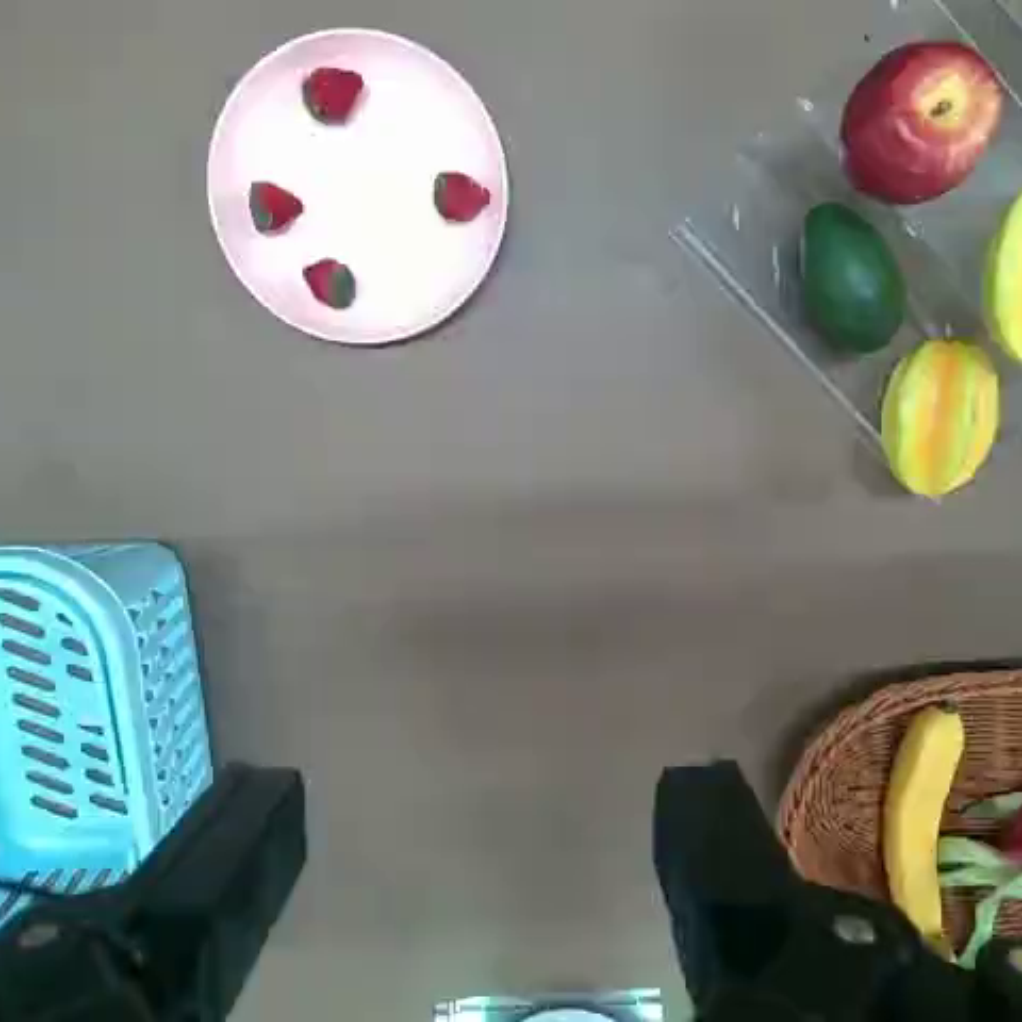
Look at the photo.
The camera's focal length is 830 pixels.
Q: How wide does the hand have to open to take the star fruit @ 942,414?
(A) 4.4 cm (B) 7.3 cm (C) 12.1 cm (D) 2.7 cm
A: B
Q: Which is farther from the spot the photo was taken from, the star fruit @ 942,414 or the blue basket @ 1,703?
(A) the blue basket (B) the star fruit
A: A
